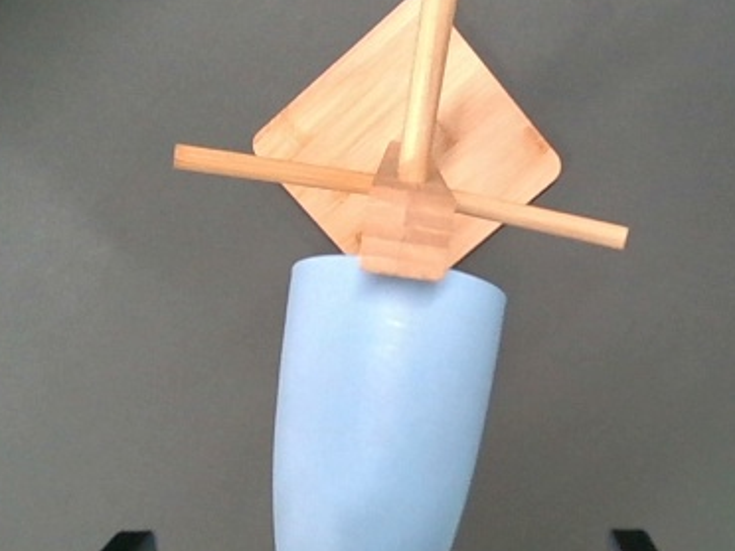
[request] How far does the surface at (702, 318) lie from the point of view of this shot? Answer in cm. Leave out the unit.
[reply] 56.2
[request] How far does the surface at (623, 295) lie from the point of view of this shot? Answer in cm. Leave out the unit.
[reply] 56.2
[request] How far does the surface at (99, 70) lie from the point of view of this shot? Answer in cm. Leave out the unit.
[reply] 54.8
